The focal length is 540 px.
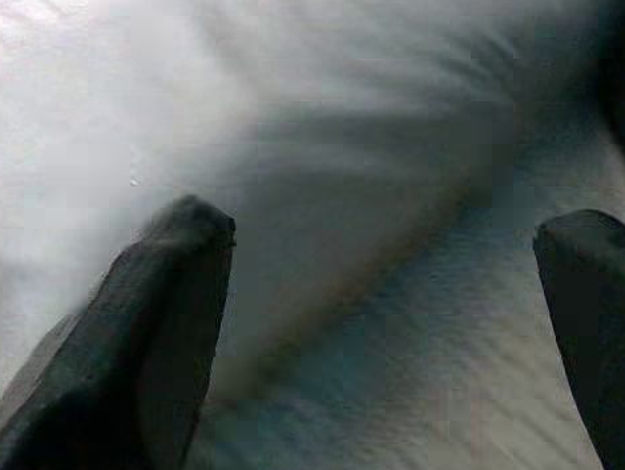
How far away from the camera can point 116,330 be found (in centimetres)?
6.4

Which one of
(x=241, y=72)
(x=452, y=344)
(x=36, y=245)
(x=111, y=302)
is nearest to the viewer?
(x=111, y=302)

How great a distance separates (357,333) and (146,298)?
0.28m

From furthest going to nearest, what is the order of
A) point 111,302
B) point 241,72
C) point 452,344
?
point 452,344
point 241,72
point 111,302

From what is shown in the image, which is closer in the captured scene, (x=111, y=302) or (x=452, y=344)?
(x=111, y=302)

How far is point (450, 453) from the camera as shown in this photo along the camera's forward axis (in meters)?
0.28

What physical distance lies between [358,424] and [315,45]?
209 millimetres

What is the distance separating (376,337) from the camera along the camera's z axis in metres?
0.34

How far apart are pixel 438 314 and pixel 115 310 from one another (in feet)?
1.00

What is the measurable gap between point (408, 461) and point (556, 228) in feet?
0.73

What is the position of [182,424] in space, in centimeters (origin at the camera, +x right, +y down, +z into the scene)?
(-1.8, 2.6, 7.8)

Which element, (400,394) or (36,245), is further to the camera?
(400,394)

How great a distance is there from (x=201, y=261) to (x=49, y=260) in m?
0.15

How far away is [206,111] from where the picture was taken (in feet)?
0.82

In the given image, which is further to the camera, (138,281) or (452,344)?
(452,344)

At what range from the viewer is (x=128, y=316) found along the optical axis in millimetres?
65

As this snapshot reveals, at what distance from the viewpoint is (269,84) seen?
268mm

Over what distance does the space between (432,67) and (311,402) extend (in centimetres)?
20.6

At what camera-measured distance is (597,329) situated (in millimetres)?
77

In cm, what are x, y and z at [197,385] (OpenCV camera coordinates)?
(-1.7, 2.3, 8.5)

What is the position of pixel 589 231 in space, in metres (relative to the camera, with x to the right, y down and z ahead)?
(0.044, -0.001, 0.083)

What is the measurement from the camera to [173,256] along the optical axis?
0.247ft

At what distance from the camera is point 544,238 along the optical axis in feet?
0.32
